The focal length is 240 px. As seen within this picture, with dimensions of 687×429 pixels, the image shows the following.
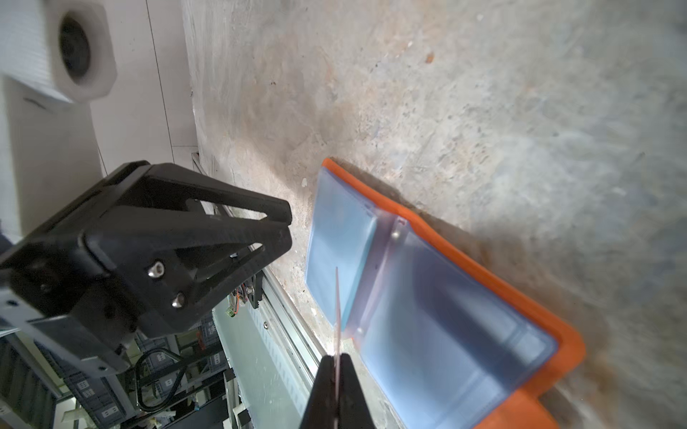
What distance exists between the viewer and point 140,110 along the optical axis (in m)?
0.479

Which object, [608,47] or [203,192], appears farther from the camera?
[203,192]

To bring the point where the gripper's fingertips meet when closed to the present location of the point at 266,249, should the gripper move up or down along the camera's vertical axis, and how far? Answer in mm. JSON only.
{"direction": "up", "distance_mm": 41}

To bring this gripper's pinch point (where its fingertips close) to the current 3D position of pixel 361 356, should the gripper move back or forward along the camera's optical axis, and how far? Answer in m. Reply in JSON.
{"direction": "forward", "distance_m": 0.061}

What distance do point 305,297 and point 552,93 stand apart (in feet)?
0.690

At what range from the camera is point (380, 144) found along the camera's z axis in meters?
0.126

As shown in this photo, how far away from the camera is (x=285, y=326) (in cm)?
28.3

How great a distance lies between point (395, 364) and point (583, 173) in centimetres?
11.0

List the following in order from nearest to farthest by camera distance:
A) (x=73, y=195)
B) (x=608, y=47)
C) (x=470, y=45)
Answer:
(x=608, y=47), (x=470, y=45), (x=73, y=195)

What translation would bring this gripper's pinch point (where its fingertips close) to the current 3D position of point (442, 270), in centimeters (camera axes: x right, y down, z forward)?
(4.7, -3.5, 0.4)

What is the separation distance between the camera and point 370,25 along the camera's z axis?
11.6cm

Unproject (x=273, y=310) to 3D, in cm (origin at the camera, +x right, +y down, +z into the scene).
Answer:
(-7.6, 9.6, 31.3)

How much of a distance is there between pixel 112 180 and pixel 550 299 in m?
0.206

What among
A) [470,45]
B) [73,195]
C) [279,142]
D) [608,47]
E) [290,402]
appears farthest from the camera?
[290,402]

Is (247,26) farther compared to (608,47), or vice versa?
(247,26)

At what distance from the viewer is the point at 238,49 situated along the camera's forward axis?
246 millimetres

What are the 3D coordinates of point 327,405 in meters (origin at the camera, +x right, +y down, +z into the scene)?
(-0.001, 0.044, 0.065)

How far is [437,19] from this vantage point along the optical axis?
93 mm

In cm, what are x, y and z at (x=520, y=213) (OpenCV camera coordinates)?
(6.5, -0.6, 8.3)

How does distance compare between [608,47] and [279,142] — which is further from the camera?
[279,142]

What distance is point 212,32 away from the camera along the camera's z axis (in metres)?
0.301

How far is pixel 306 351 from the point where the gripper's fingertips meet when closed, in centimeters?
17.1

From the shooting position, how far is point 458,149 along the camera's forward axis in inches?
3.76

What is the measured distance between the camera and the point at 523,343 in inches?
3.11

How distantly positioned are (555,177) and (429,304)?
0.203ft

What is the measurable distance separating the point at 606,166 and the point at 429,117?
0.187 ft

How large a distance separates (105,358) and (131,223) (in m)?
0.061
